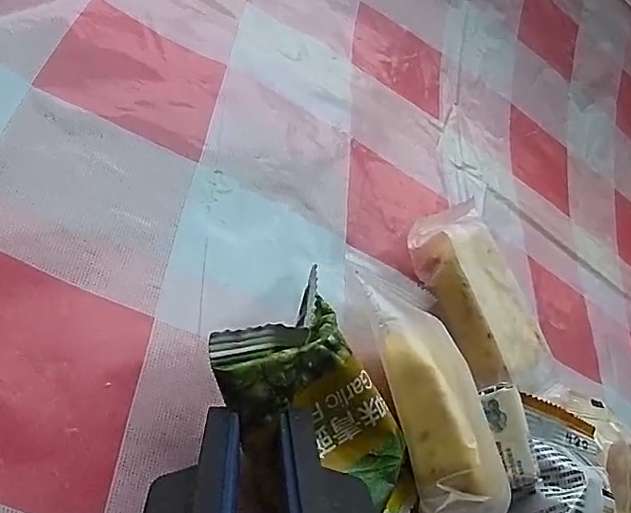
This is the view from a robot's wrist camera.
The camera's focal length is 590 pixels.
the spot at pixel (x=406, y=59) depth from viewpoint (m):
0.297
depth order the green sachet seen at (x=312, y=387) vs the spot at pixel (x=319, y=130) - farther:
spot at pixel (x=319, y=130)
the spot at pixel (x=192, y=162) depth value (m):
0.174
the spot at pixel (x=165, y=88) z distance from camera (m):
0.183
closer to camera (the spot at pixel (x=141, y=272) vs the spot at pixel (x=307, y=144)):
spot at pixel (x=141, y=272)
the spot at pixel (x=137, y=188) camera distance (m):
0.157
